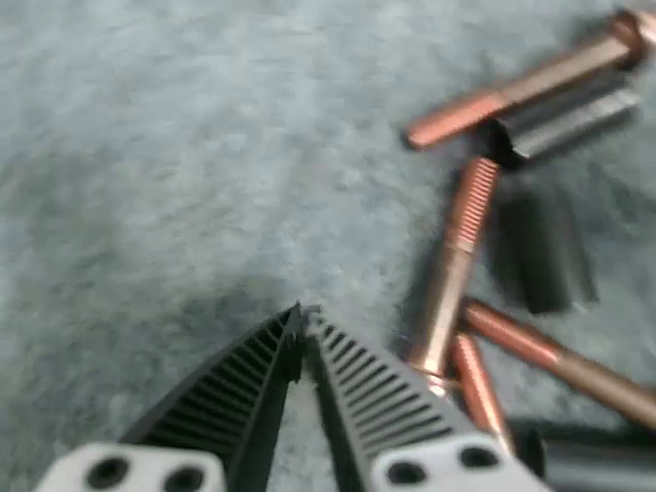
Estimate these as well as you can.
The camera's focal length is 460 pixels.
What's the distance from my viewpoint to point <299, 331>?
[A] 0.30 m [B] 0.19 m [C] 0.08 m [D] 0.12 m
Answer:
D
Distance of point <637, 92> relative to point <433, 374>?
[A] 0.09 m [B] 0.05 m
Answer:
A
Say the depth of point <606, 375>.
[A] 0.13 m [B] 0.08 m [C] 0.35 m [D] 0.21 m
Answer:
A
